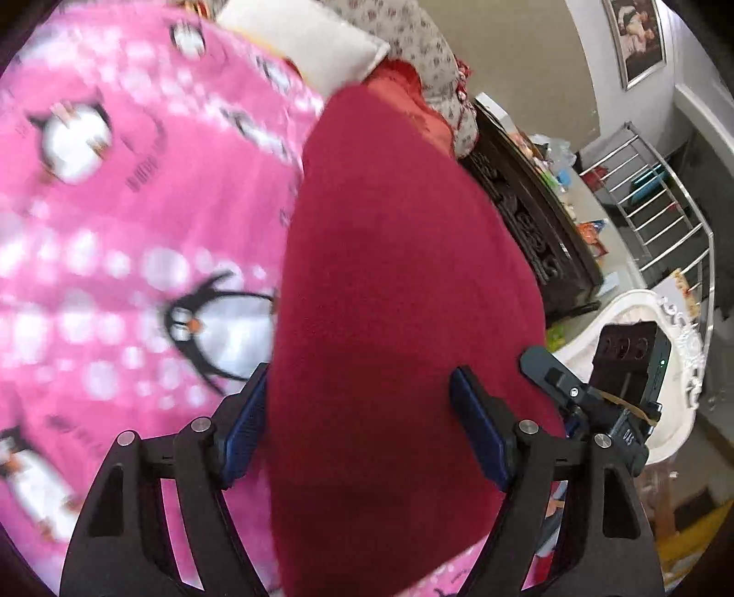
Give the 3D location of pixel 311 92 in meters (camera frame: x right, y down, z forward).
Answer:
(-0.063, -0.250, 0.269)

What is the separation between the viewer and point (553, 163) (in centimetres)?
117.8

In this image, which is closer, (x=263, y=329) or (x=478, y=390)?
(x=478, y=390)

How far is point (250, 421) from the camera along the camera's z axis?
3.16 inches

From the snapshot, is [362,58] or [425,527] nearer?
[425,527]

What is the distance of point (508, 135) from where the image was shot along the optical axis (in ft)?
3.255

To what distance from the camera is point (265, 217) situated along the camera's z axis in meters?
0.120

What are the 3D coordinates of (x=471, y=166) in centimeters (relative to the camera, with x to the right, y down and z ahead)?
(48.4, -60.6, 110.3)

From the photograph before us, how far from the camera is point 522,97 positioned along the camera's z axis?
106.1 cm

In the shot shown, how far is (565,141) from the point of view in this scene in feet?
3.481

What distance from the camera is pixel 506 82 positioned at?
0.978 meters

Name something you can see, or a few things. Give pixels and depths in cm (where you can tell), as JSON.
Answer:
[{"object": "dark carved wooden cabinet", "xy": [532, 216], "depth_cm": 91.6}, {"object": "pink penguin blanket", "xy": [114, 221]}, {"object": "white chair", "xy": [616, 312]}, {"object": "dark red garment", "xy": [393, 284]}]

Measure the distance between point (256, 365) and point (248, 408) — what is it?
0.103ft

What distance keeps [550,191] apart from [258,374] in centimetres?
115.3

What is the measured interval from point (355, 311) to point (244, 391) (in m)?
0.050

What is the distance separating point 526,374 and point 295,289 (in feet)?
0.417

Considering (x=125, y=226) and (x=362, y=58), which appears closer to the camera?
(x=125, y=226)

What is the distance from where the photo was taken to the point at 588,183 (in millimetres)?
1590
